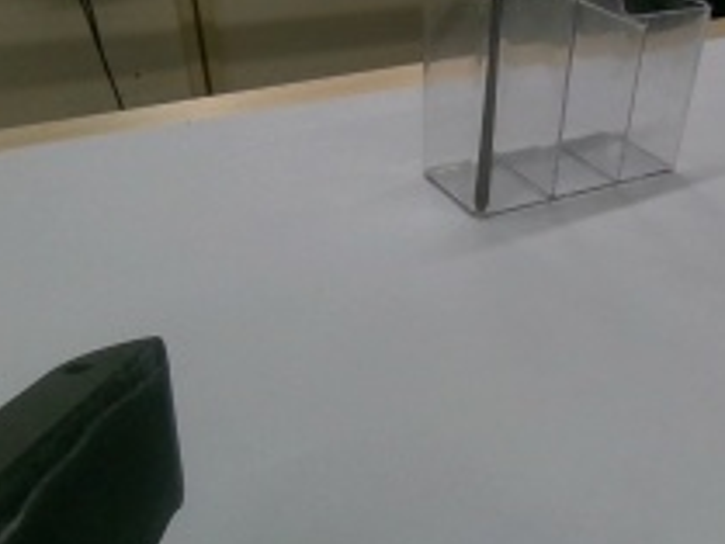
[request] What's the camera depth reading for the surface at (466,220)?
[reply] 35.1 centimetres
[request] What's the camera depth reading for the surface at (497,403)?
[reply] 24.5 centimetres
[request] What's the camera depth reading for the surface at (643,95)?
[reply] 35.1 centimetres
[request] What's the camera depth reading for the surface at (407,278)?
[reply] 31.1 centimetres
[request] What's the camera depth reading for the surface at (119,393)?
[reply] 8.1 centimetres
[request] What's the camera depth reading for the surface at (490,188)?
[reply] 34.3 centimetres
